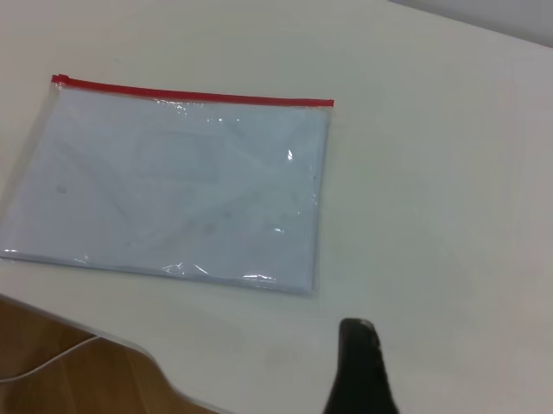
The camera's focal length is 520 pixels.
I'm trying to figure out how much farther back point x=308, y=143 is than point x=268, y=304. Any idea in m? Just the number. Answer: 0.10
What's the depth of point x=55, y=189 in this frame in m? Just the number. Answer: 0.54
What's the range from the camera to point x=444, y=193 in m? Just the number. Answer: 0.57
How far away from the viewer does point x=316, y=253 sit in m? Just the number. Answer: 0.52
Based on this photo, what's the distance between point x=272, y=195 and point x=316, y=253 in m? Just the number. Answer: 0.08
